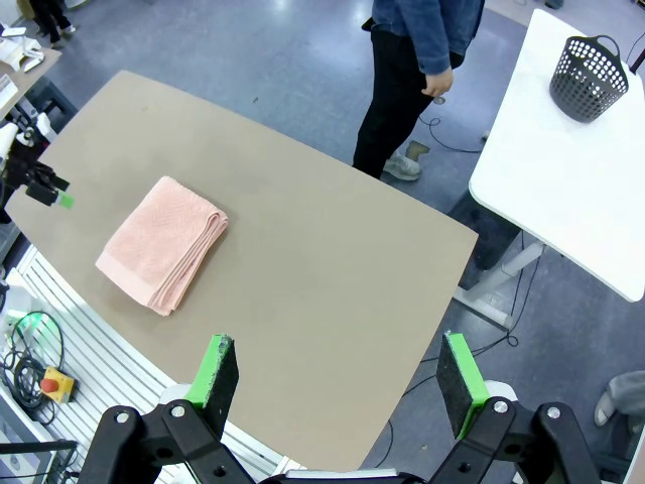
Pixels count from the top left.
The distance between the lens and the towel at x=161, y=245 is 68.9 centimetres.
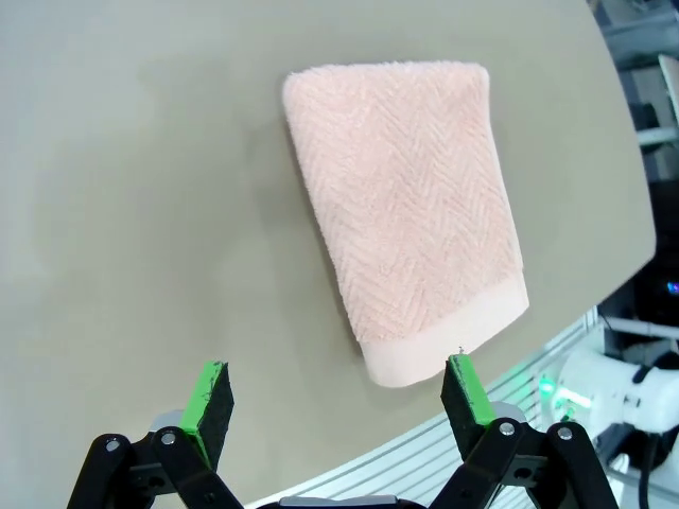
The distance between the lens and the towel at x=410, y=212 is 28.6 centimetres.
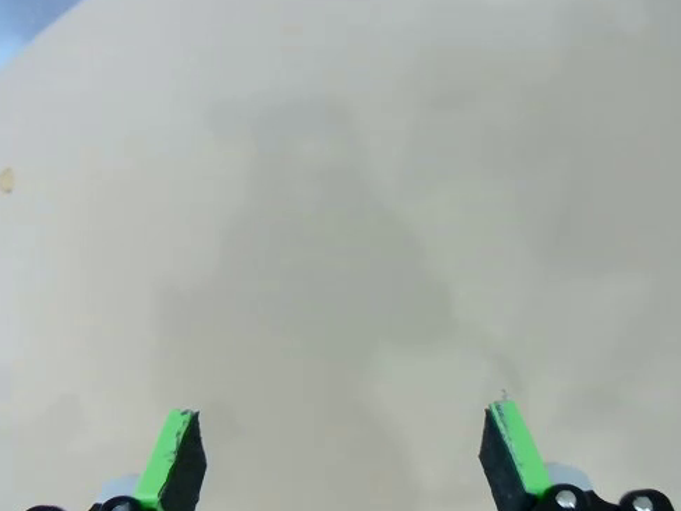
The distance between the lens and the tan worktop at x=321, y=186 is 27.8 centimetres.
